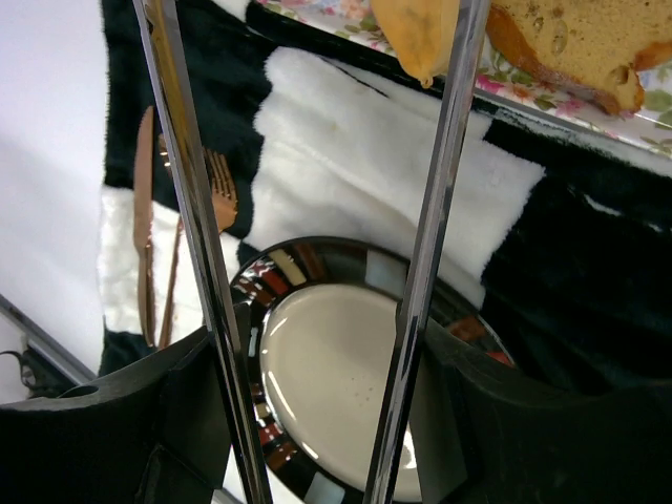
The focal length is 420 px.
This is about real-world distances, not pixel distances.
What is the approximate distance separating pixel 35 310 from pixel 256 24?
47.0 cm

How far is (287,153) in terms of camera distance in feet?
0.807

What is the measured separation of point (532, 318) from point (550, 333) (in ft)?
0.036

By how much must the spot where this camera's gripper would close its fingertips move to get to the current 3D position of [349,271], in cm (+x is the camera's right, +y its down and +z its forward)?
(1.1, -1.0, 8.7)

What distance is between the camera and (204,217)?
9.8cm

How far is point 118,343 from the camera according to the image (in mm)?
399

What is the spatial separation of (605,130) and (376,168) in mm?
101

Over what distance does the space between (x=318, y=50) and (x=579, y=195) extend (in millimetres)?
144

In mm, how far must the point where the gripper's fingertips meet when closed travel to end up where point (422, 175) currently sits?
88

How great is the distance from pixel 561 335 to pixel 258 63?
208 mm

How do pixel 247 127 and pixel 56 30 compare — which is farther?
pixel 56 30

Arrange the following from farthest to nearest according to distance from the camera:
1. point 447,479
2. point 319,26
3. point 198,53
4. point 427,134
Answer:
point 198,53 → point 319,26 → point 427,134 → point 447,479

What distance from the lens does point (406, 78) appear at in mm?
203

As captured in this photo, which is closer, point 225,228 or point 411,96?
point 411,96

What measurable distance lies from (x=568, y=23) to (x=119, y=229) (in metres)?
0.332

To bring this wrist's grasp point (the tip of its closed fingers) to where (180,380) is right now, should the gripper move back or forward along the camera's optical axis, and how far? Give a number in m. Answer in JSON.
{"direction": "back", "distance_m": 0.068}

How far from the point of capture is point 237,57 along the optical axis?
0.769ft

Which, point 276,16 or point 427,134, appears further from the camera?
point 276,16

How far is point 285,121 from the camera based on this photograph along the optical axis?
0.762ft

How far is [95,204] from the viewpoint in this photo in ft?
1.215

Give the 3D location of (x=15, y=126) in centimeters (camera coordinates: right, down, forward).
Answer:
(-31.3, -12.4, 39.7)

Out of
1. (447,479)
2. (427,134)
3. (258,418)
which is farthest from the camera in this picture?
(258,418)

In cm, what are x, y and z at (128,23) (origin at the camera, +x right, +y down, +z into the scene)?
(-13.2, -14.6, 25.8)

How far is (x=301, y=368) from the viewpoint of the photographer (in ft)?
0.957

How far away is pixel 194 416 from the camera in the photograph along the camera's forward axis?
8.9 cm

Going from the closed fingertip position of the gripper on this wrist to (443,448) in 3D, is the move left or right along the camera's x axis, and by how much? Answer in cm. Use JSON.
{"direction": "right", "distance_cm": 2.7}

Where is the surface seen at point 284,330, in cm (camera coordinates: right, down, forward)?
(-3.7, 5.2, 28.8)
